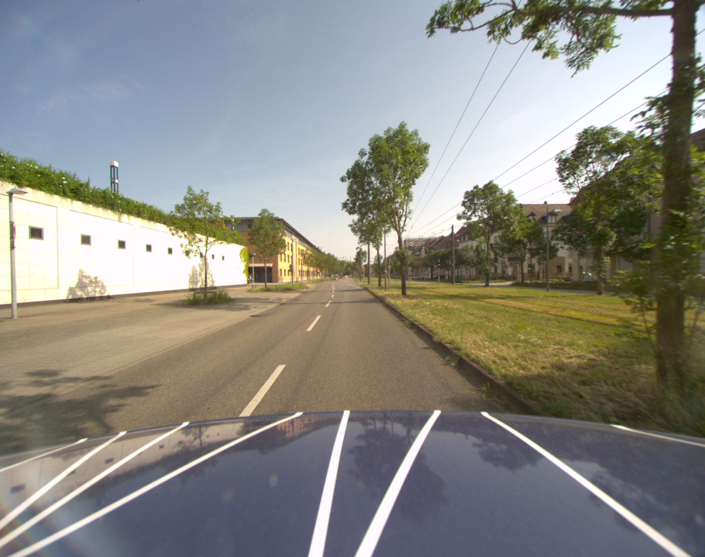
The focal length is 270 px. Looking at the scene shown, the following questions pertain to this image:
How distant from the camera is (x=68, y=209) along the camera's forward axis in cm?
1407

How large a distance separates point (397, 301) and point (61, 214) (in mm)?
18133

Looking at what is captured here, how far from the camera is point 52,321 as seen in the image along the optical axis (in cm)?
954

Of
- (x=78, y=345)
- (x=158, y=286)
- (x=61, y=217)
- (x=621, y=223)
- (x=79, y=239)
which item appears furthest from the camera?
(x=621, y=223)

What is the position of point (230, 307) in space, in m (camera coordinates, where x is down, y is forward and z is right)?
(1.58, 14.25, -6.56)

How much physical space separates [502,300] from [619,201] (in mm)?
8267

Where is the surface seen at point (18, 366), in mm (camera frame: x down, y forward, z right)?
(1716, 5092, -6502)

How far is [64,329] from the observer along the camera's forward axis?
8224 mm

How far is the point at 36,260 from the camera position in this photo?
12626 mm

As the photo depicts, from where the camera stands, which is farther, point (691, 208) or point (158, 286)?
point (158, 286)

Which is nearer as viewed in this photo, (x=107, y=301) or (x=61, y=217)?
(x=61, y=217)

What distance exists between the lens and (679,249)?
246 centimetres

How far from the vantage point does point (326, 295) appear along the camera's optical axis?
22282 millimetres

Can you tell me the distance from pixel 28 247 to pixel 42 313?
371 centimetres

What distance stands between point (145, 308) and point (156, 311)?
1.28 meters

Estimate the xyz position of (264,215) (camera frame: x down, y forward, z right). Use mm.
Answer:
(-6367, 26994, -9021)

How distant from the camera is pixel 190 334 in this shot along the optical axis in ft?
26.4

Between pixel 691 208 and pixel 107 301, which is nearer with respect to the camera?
pixel 691 208

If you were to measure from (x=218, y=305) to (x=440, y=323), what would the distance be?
481 inches

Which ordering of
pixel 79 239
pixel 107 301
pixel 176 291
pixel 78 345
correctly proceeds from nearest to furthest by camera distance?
1. pixel 78 345
2. pixel 79 239
3. pixel 107 301
4. pixel 176 291

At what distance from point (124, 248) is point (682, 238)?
23842 mm

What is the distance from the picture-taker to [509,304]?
40.2 ft

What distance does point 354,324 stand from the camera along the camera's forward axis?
898 cm
